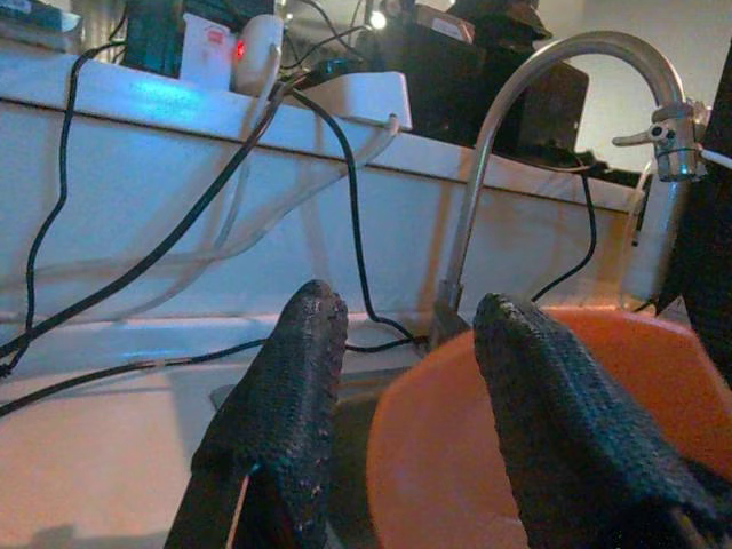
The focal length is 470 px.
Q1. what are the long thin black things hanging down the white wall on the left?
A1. black cables

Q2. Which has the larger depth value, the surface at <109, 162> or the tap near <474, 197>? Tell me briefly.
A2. The tap near <474, 197> is further away.

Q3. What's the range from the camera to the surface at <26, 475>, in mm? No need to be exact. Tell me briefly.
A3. Its depth is about 264 millimetres.

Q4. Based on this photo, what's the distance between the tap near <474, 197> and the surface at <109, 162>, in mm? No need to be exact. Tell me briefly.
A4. Somewhere around 331 millimetres.

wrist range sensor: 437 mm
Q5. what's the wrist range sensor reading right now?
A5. the wrist range sensor reads 437 mm.

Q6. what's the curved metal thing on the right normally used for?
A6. it's normally used for running water into a sink.

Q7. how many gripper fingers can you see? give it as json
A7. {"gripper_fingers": 2}

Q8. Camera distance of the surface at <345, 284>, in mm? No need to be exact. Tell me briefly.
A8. 502 millimetres, roughly.

